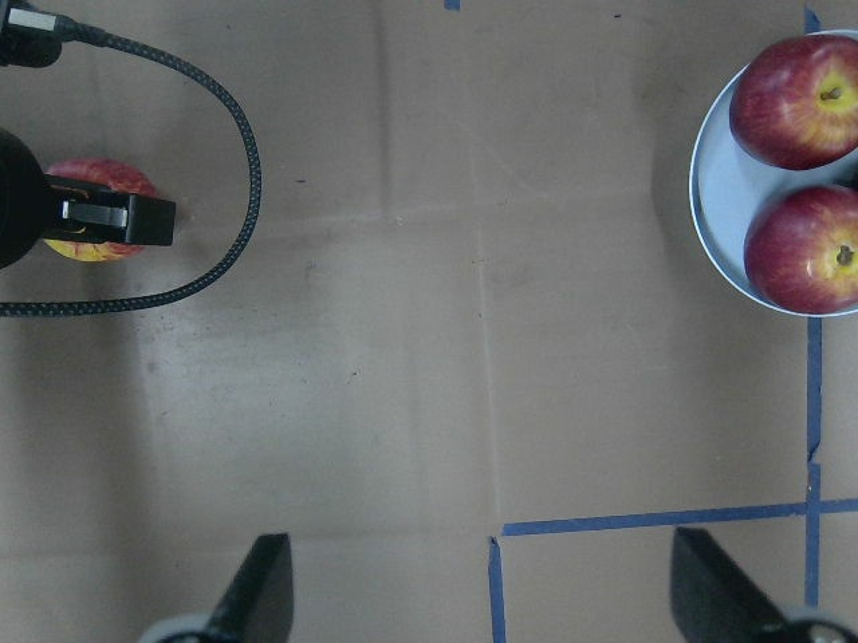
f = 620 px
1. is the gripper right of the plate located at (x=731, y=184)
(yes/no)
no
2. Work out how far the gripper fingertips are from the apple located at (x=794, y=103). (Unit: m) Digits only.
0.327
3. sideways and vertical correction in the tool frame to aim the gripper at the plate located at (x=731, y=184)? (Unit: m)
right: 0.187; up: 0.124
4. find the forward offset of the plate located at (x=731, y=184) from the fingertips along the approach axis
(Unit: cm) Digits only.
27.5
